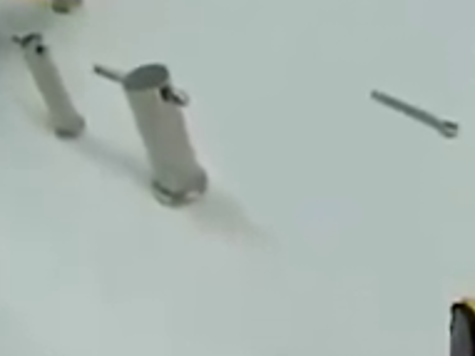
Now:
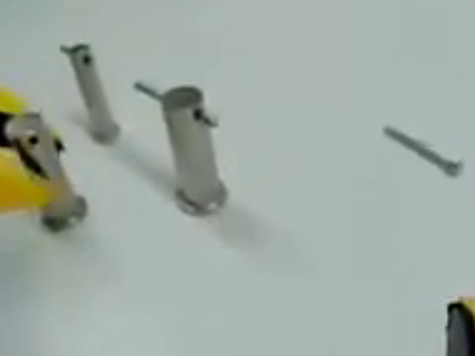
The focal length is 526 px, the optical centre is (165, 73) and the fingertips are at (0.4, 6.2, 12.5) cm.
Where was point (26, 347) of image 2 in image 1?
[9, 341]
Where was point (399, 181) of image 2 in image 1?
[390, 147]
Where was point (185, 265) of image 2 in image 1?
[166, 255]
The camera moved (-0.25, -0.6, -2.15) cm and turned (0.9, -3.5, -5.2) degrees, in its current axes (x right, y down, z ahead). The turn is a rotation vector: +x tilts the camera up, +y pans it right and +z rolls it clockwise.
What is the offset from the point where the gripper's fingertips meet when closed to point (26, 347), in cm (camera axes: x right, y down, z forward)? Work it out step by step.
Same point in image 1: (9, 341)
Lens distortion: too large to triangulate
Depth ≈ 20.7 cm
Right of the camera ≈ -6.3 cm
Down from the camera ≈ 12.3 cm
From the fingertips = (right, down, depth) − fingertips = (-6.3, 12.3, 20.7) − (0.4, 6.2, 12.5) = (-6.7, 6.1, 8.2) cm
Is that point where the fingertips would close? no
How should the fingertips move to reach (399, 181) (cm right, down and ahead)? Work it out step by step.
Same point in image 1: (390, 147)
Lens distortion: too large to triangulate
Depth ≈ 24.8 cm
Right of the camera ≈ 12.0 cm
Down from the camera ≈ 5.6 cm
From the fingertips = (right, down, depth) − fingertips = (12.0, 5.6, 24.8) − (0.4, 6.2, 12.5) = (11.6, -0.6, 12.3) cm
Is that point where the fingertips would close? no
